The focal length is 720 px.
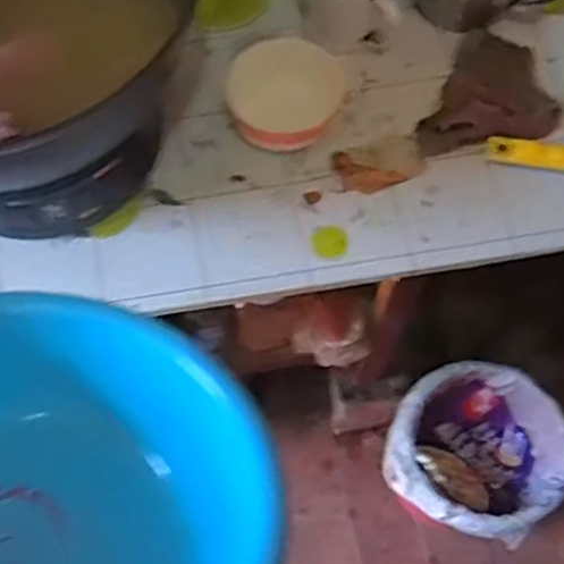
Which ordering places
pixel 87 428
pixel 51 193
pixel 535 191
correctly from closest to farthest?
pixel 87 428 → pixel 51 193 → pixel 535 191

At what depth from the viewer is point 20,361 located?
0.553 meters

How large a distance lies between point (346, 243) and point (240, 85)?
0.220m

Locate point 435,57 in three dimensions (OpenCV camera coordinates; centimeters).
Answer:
(16.1, -23.8, 82.5)

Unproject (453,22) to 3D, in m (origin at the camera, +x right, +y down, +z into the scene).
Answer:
(0.182, -0.279, 0.841)

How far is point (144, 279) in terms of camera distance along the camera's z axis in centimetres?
68.9

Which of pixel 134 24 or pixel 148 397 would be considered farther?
pixel 134 24

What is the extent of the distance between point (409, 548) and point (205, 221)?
0.829m

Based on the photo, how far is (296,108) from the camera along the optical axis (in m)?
0.790

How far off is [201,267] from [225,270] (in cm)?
2.3

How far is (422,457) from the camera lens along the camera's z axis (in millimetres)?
1136

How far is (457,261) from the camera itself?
0.715 m

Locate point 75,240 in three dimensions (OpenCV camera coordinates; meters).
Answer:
(-0.208, -0.041, 0.712)

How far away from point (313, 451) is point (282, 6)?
78.9 centimetres

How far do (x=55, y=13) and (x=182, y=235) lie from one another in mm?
227

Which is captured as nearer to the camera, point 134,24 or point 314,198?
point 134,24

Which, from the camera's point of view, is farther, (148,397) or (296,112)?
(296,112)

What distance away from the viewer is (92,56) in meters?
0.655

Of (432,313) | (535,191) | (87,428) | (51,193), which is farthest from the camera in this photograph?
(432,313)

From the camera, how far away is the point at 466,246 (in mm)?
718

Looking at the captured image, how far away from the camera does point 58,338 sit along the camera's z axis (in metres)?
0.566

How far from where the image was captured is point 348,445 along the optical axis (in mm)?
1335

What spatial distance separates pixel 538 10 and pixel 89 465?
69.9 centimetres
